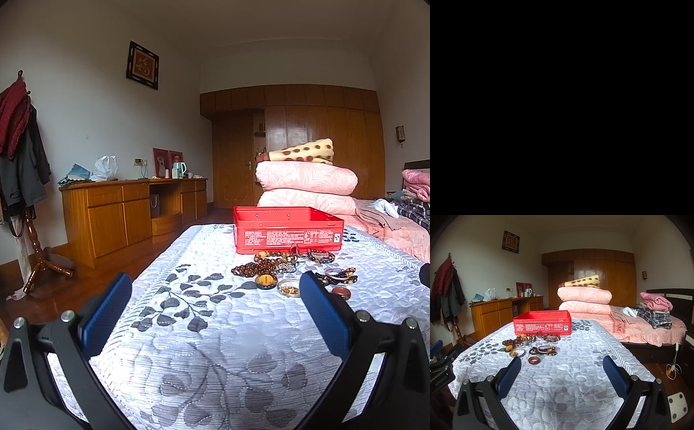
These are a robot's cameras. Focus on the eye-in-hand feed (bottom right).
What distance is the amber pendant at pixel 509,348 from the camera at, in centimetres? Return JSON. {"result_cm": 28}
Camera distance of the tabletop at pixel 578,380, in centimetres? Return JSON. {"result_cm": 17}
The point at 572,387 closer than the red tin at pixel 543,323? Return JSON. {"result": true}
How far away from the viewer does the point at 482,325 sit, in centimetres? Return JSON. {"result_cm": 128}
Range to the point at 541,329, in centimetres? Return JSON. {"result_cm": 40}
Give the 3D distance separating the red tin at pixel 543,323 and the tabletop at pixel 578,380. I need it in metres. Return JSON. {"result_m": 0.27}
